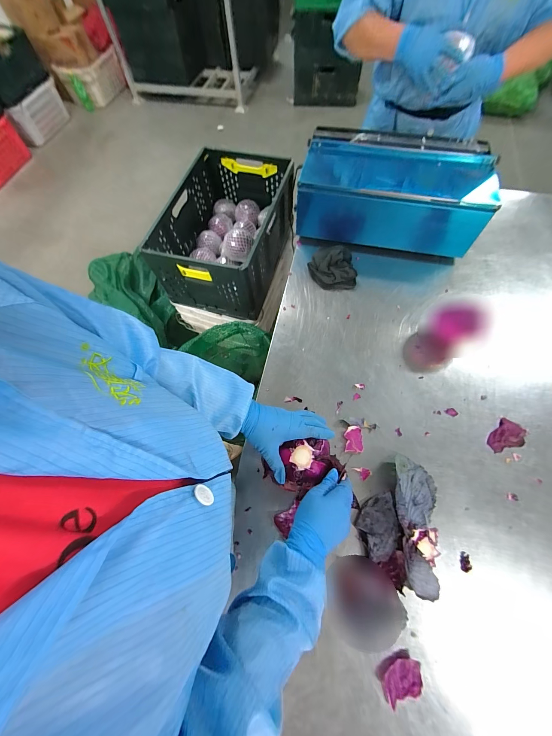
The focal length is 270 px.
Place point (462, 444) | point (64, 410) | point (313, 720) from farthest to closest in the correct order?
point (462, 444) > point (313, 720) > point (64, 410)

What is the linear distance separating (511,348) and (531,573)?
1.608 ft

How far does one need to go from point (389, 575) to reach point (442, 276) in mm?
770

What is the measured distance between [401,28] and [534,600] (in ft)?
4.66

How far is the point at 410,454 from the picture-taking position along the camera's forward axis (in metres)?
0.58

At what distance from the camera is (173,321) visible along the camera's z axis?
4.605 ft

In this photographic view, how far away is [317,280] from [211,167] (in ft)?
2.85

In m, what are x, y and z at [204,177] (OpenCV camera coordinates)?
(-0.322, -0.851, 1.202)

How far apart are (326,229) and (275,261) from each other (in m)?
0.38

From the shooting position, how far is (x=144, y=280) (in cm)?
149.3

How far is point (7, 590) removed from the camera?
13.5 centimetres

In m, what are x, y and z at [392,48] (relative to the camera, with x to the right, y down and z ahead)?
(0.351, -0.963, 0.809)

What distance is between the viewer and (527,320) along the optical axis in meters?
0.73

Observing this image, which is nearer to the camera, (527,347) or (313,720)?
(313,720)

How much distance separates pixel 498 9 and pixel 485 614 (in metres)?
1.44

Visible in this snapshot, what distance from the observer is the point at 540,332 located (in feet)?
2.33

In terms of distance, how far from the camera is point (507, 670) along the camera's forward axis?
0.45 meters

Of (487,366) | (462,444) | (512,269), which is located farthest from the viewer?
(512,269)

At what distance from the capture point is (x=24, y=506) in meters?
0.16

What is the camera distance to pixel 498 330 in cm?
71.1

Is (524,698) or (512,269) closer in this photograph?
(524,698)

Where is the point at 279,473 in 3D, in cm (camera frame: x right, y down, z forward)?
(0.6, 18.1, 46.0)

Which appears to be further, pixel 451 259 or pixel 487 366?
pixel 451 259
